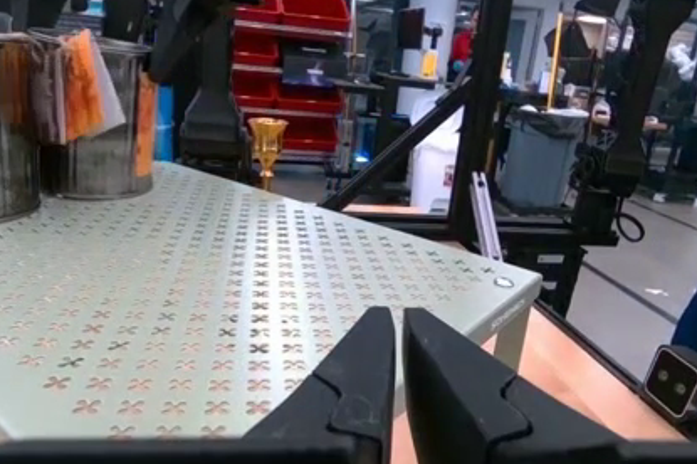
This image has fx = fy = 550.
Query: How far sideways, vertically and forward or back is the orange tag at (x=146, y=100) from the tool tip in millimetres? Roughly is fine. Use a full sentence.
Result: The fingertips will meet the orange tag at (x=146, y=100) after a gripper-frame move of 136 mm to the left, 24 mm up and 245 mm forward.
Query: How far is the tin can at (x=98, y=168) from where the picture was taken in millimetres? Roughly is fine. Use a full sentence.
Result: Looking through the camera, the tin can at (x=98, y=168) is about 321 mm away.
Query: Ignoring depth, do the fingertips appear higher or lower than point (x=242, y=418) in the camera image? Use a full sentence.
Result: The fingertips are higher in the camera image.
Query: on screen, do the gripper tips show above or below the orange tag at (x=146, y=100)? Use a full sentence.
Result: The gripper tips appear below the orange tag at (x=146, y=100) in the picture.
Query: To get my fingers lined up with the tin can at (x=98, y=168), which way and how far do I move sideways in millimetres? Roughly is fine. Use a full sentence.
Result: The side-to-side move that centers the gripper on the tin can at (x=98, y=168) is 161 mm to the left.
